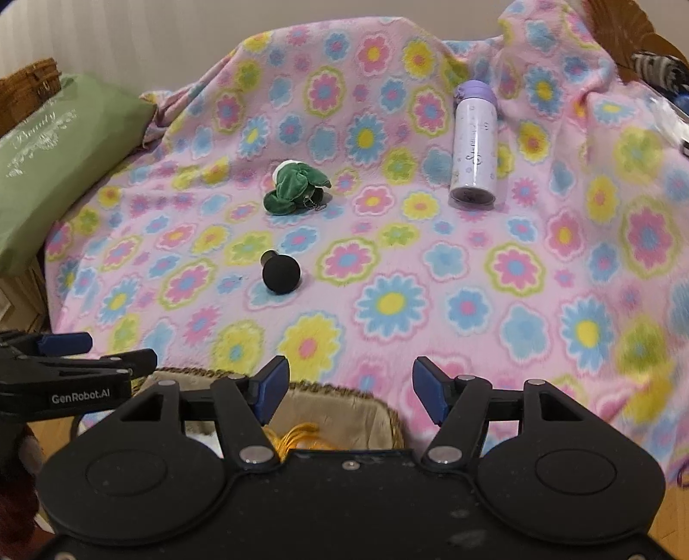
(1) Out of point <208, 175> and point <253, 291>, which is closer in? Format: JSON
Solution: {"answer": "point <253, 291>"}
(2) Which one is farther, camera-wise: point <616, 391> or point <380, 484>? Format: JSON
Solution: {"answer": "point <616, 391>"}
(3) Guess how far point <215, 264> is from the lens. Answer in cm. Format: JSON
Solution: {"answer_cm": 36}
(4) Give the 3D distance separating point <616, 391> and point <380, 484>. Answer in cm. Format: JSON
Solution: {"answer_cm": 24}
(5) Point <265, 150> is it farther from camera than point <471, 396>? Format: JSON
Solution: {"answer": true}
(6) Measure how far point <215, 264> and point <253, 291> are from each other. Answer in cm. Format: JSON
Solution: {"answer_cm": 8}
